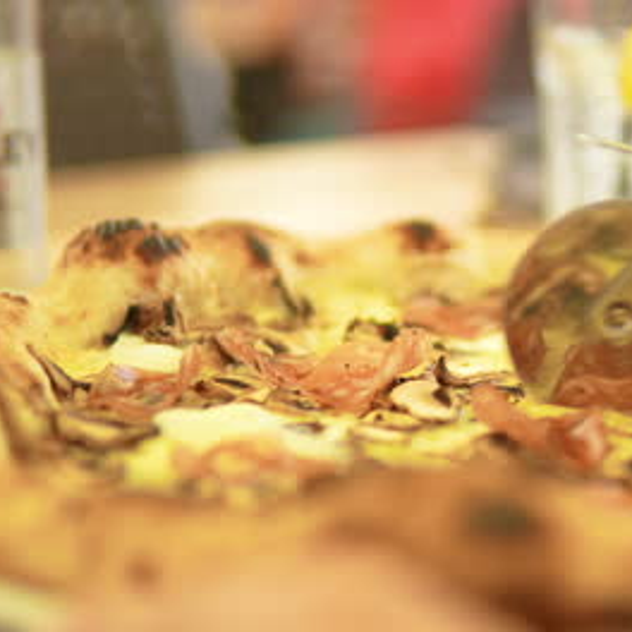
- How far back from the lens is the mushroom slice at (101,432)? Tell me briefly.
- Maybe 50.0 centimeters.
